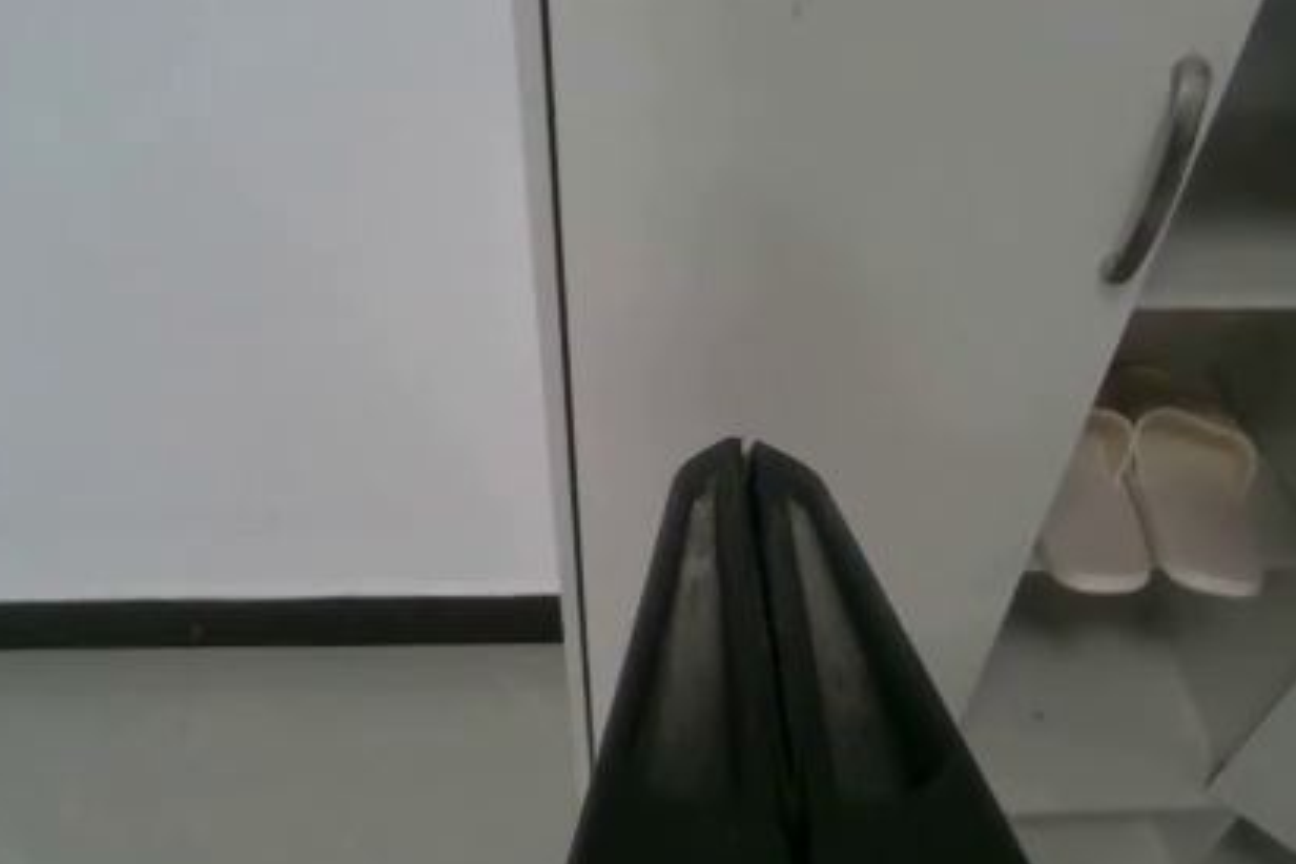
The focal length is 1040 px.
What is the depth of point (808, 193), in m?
0.365
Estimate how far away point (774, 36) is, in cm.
32.2
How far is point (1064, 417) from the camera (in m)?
0.462
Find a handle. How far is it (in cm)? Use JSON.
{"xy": [1165, 184], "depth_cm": 36.6}
